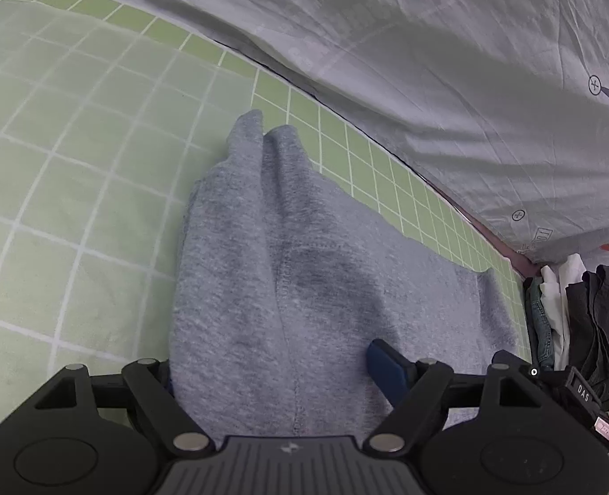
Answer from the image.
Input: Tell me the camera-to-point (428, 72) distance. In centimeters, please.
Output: 32
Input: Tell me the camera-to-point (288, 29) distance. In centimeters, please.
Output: 28
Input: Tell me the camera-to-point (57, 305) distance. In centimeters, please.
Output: 12
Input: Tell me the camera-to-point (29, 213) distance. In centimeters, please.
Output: 12
